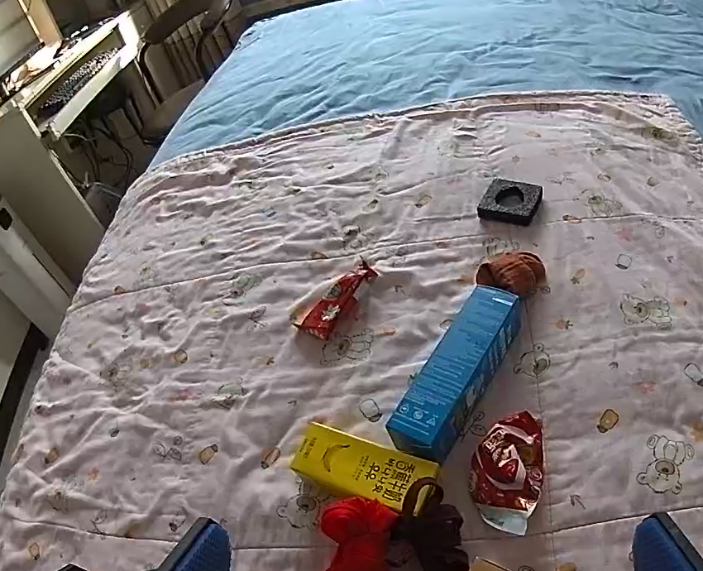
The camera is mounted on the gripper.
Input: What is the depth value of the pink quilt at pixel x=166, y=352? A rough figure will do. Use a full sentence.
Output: From where the picture was taken, the pink quilt at pixel x=166, y=352 is about 61 centimeters away.
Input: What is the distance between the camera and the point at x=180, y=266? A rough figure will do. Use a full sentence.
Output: The camera sees the point at x=180, y=266 at a depth of 72 centimeters.
